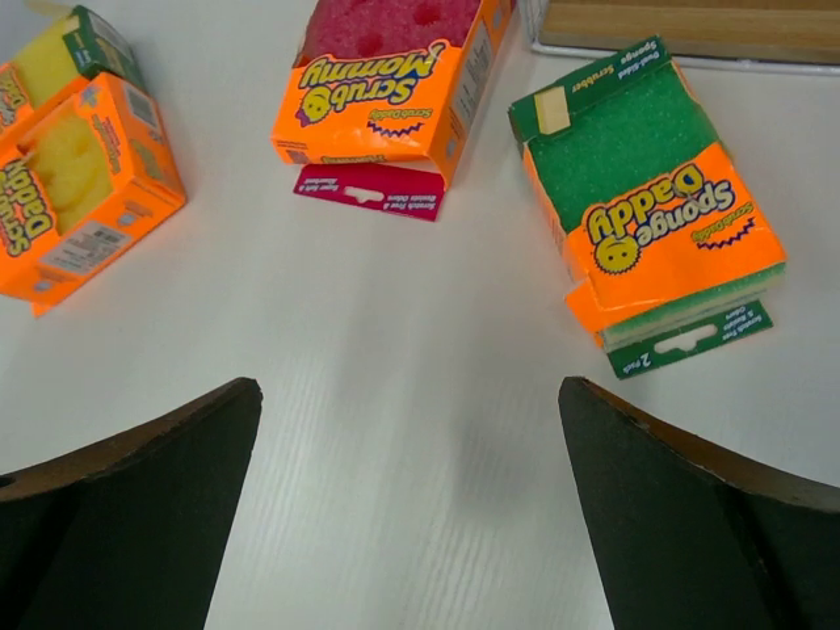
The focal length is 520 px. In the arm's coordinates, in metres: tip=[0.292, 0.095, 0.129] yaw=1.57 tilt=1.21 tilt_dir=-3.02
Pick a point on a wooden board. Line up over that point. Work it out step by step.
Wooden board: pixel (797, 32)
Going straight down, the gripper lands at: (478, 430)
Gap right in the picture ≈ 0.162 m
Gap up in the picture ≈ 0.175 m
Picture right, in the arm's axes = (cos(yaw), sin(yaw)) = (cos(1.57), sin(1.57)) = (0.001, 1.000)
Picture up, in the arm's axes = (-sin(yaw), cos(yaw)) = (-1.000, 0.001)
Move = gap right * picture right + gap up * picture up = 0.162 * (0.001, 1.000) + 0.175 * (-1.000, 0.001) = (-0.175, 0.162) m
Target = tip + move = (0.292, 0.095) + (-0.175, 0.162) = (0.117, 0.257) m
Distance to move = sqrt((-0.175)^2 + 0.162^2) = 0.238 m
Lined up before the move (within 0.02 m)? 0.238 >= 0.02, so no
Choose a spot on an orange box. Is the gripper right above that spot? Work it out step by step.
Orange box: pixel (45, 263)
Going straight down, the gripper lands at: (478, 430)
Gap right in the picture ≈ -0.280 m
Gap up in the picture ≈ 0.113 m
Picture right, in the arm's axes = (cos(yaw), sin(yaw)) = (cos(1.57), sin(1.57)) = (0.001, 1.000)
Picture up, in the arm's axes = (-sin(yaw), cos(yaw)) = (-1.000, 0.001)
Move = gap right * picture right + gap up * picture up = -0.280 * (0.001, 1.000) + 0.113 * (-1.000, 0.001) = (-0.113, -0.280) m
Target = tip + move = (0.292, 0.095) + (-0.113, -0.280) = (0.179, -0.185) m
Distance to move = sqrt((-0.113)^2 + (-0.280)^2) = 0.302 m
Lined up (within 0.02 m)? 0.302 >= 0.02, so no
